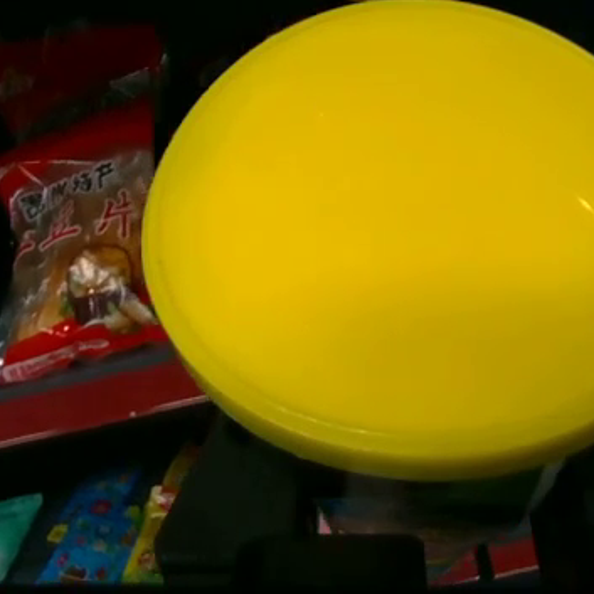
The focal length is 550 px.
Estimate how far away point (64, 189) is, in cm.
53.9
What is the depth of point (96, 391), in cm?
47.3
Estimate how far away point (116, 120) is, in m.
0.57
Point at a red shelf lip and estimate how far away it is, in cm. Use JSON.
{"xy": [137, 392], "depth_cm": 46.8}
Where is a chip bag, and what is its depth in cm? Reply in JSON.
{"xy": [73, 179], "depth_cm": 54.0}
